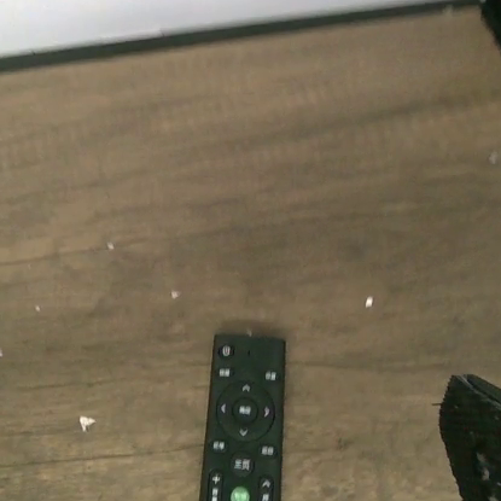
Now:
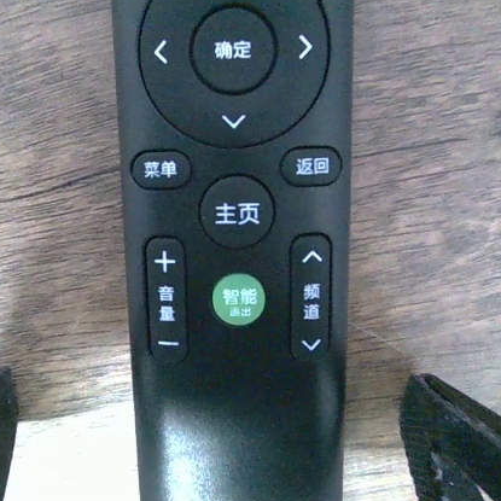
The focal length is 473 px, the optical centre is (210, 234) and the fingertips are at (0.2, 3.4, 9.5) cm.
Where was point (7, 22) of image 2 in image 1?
[172, 388]
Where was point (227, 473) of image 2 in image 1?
out of view
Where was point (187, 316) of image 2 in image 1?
out of view
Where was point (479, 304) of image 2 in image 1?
out of view
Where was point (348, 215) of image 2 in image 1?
[280, 471]
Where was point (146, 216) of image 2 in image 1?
[212, 462]
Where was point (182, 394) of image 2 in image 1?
out of view
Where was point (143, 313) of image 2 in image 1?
[205, 499]
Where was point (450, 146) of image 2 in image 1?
[321, 451]
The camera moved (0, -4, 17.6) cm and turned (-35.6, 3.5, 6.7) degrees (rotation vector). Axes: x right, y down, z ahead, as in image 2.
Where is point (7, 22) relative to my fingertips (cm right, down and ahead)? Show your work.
Same point in image 1: (172, 388)
Lens distortion: small
Corrected for the turn = (172, 388) rotated by (35.6, -3.5, -6.7) degrees = (143, 90)
Parallax in x = 143 − 7 = 136 px
Pixels from centre = 143 − 210 = -67 px
Depth = (focal length × move right − pixels from centre × move ahead) / parallax = (473 × 0 − (-67) × 17.6) / 136 = (0 − (-1179.2)) / 136 = 1179.2 / 136 = 8.7 cm
Right of the camera = (x − centre x) × depth / focal length = (7 − 210) × 8.7 / 473 = -3.7 cm
Down from the camera = (y − centre y) × depth / focal length = (22 − 234) × 8.7 / 473 = -3.9 cm
Offset = (right, down, depth) − fingertips = (-3.7, -3.9, 8.7) − (0.2, 3.4, 9.5) = (-3.9, -7.3, -0.8) cm
Would the fingertips close on that exact spot? no
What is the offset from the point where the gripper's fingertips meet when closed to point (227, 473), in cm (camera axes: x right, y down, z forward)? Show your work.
Same point in image 1: out of view, so can't triangulate
Depth ≈ 8.3 cm
Right of the camera = (x − centre x) × depth / focal length = (227 − 210) × 8.3 / 473 = 0.3 cm
Down from the camera = (y − centre y) × depth / focal length = (473 − 234) × 8.3 / 473 = 4.2 cm
Offset = (right, down, depth) − fingertips = (0.3, 4.2, 8.3) − (0.2, 3.4, 9.5) = (0.1, 0.8, -1.2) cm
Would the fingertips close on that exact spot? yes
